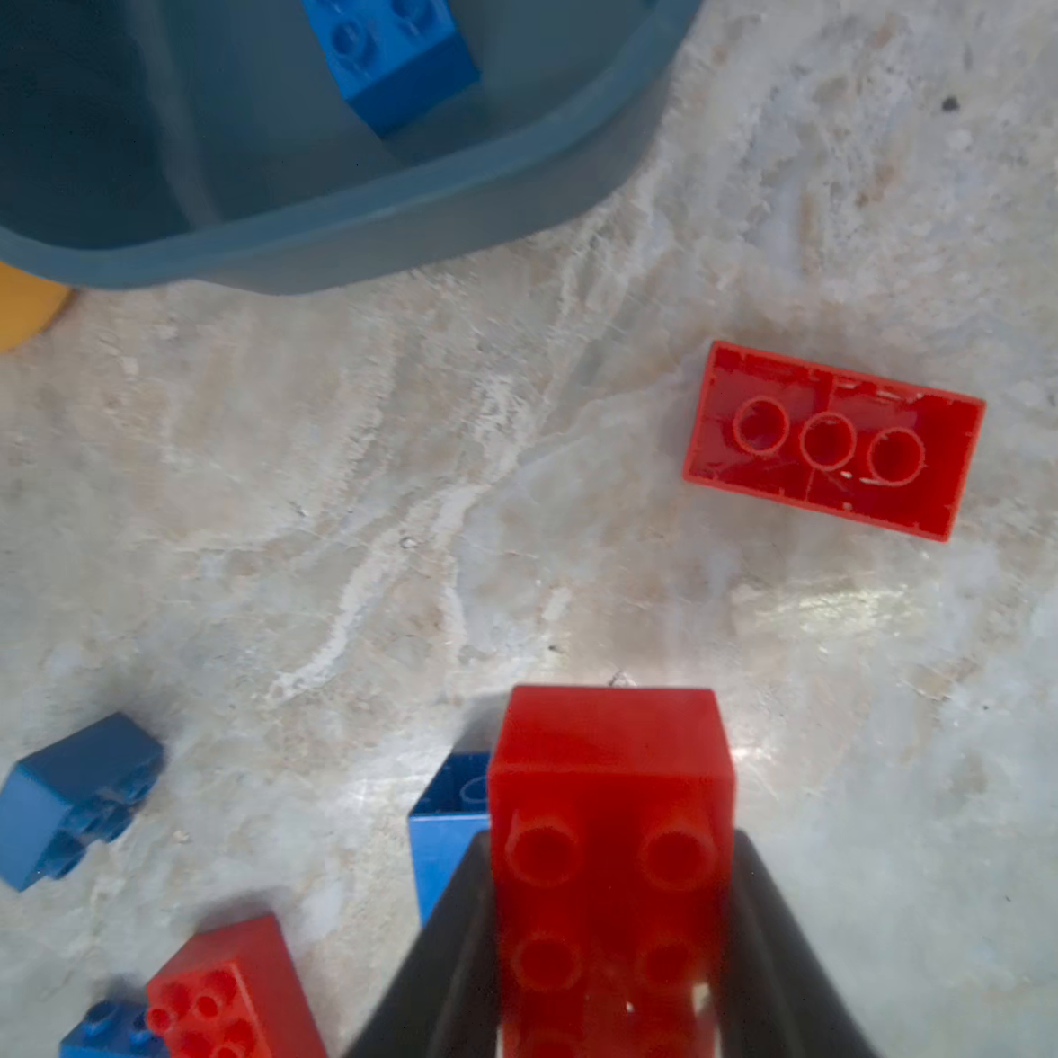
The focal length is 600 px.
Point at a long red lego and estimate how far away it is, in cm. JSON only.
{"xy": [856, 446], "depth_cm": 14.8}
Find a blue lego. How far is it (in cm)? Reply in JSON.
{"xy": [76, 786], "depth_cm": 16.8}
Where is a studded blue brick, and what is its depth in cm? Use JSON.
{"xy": [448, 813], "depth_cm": 15.4}
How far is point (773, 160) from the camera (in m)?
0.16
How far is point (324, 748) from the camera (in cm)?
18.8
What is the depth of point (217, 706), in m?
0.19
